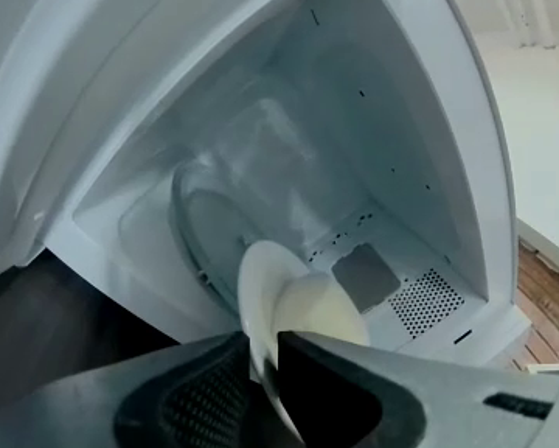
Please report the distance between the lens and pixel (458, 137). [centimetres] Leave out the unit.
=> 10.2
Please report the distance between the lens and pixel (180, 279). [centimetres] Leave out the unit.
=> 15.4
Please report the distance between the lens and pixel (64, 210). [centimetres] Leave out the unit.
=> 9.1
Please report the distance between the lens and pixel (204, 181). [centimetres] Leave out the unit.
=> 28.7
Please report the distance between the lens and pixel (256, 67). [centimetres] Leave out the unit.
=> 27.2
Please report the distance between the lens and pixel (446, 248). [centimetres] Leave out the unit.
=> 22.9
